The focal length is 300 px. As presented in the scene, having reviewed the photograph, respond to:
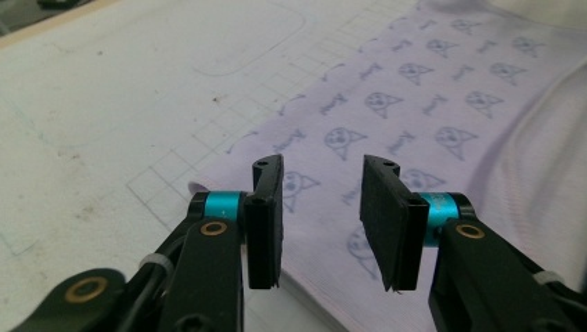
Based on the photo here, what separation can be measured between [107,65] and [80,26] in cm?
9.9

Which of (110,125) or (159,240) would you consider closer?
(159,240)

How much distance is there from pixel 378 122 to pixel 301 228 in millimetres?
110

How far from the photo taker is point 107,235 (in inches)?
7.25

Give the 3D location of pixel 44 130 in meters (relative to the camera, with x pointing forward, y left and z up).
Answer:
(0.242, 0.202, 0.029)

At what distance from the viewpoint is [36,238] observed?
18.4 cm

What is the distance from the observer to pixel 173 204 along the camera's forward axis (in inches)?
7.74

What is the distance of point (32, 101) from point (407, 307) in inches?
13.26

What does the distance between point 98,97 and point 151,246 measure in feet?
0.539

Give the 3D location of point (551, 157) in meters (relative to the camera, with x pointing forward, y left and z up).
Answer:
(0.213, -0.185, 0.007)

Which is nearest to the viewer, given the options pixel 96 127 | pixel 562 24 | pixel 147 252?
pixel 147 252

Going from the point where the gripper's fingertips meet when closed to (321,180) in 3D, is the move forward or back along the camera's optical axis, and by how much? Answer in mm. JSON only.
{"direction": "forward", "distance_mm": 92}

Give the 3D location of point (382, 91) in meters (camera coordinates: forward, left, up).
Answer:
(0.259, -0.077, 0.064)

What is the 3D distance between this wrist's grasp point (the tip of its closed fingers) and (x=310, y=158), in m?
0.105

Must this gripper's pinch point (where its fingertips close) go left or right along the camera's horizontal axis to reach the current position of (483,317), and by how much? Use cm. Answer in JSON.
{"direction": "right", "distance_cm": 2.3}

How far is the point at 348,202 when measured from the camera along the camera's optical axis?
19.5 centimetres

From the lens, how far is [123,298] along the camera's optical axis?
0.179ft

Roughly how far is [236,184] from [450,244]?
15.6cm

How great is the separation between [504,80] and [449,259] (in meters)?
0.268

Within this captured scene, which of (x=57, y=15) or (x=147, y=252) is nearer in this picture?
(x=147, y=252)

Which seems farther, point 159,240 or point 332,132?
point 332,132

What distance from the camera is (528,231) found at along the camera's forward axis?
0.590 ft

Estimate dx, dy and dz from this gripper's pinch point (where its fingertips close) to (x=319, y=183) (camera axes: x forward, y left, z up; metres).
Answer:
(0.090, -0.008, -0.004)

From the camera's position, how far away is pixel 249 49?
305mm

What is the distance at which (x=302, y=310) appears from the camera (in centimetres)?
15.6

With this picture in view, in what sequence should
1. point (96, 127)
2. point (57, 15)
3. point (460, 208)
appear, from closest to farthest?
point (460, 208) → point (96, 127) → point (57, 15)

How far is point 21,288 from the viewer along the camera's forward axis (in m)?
0.167
